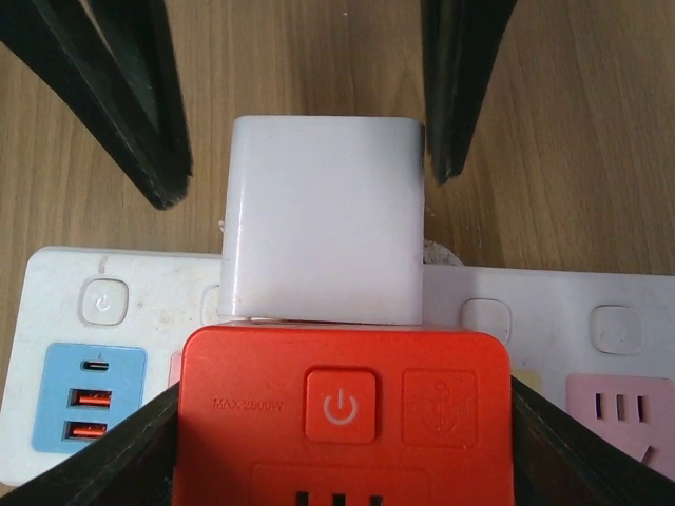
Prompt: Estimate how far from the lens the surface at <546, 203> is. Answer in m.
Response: 0.171

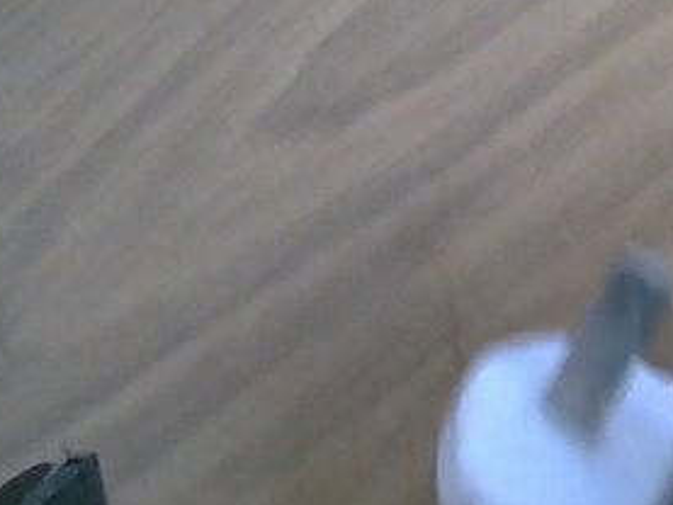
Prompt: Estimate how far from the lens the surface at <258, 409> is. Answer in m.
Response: 0.121

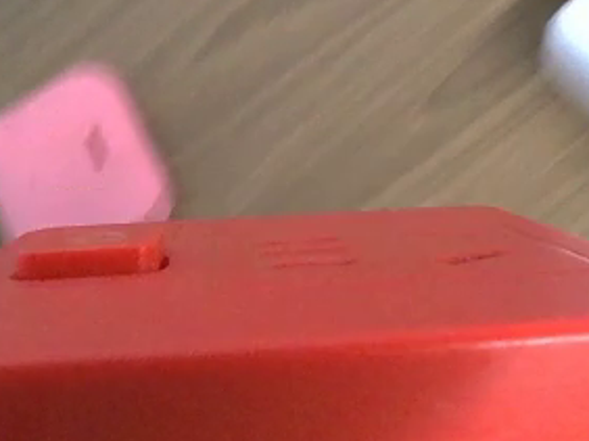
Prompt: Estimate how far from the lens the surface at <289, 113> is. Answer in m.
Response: 0.288

